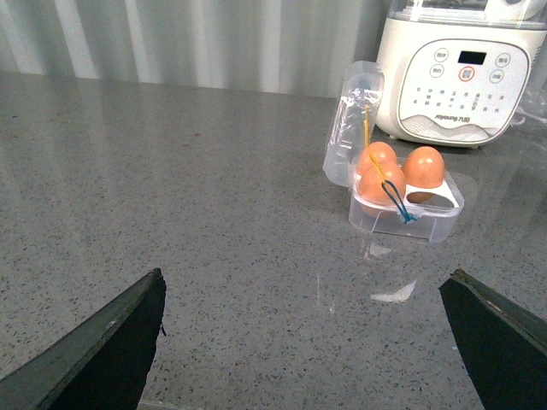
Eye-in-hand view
Roughly how far is point (125, 383) from point (486, 295) in the actual scene? Answer: 9.1 cm
what depth is point (125, 383) at Answer: 7.8 cm
What's the as-the-crow-flies distance from point (335, 314) to point (51, 225)? Answer: 26.5 cm
I'd like to know the distance between point (167, 250) and point (173, 383). Answer: 12.1 cm
camera to point (335, 314) distance pls Answer: 23.9 cm
From the camera's point of view, is point (173, 383) more than 39 cm away? Answer: Nope
Point (51, 225) or point (332, 61): which one is farther away from the camera? Answer: Point (332, 61)
